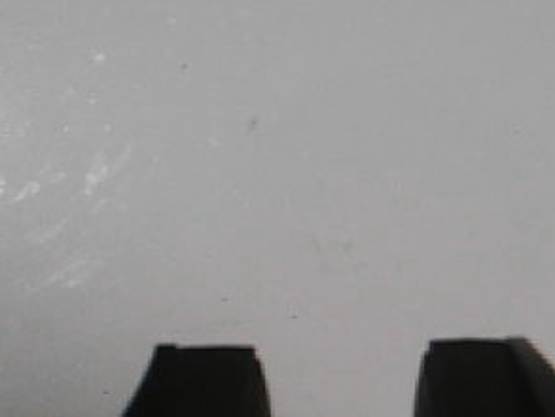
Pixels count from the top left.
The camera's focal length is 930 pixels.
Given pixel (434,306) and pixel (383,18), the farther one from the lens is pixel (383,18).
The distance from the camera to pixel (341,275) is 339 mm.
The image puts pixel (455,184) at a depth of 362 mm.
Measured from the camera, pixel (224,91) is 370 mm away.
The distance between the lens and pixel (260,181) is 353 mm.
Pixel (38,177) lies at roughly 343 mm from the camera.
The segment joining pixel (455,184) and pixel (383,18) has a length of 84 mm.
